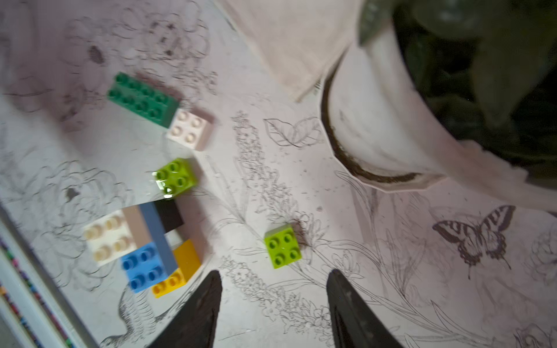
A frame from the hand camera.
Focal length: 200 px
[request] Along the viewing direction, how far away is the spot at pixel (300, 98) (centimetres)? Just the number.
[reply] 22.3
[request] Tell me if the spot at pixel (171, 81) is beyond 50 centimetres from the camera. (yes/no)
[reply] no
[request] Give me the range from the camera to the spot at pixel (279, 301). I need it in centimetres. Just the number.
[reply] 22.0
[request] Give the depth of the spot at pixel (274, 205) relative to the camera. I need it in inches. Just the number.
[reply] 8.7
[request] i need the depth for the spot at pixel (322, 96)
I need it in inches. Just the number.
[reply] 8.2
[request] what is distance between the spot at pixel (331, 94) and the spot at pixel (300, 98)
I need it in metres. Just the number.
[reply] 0.037
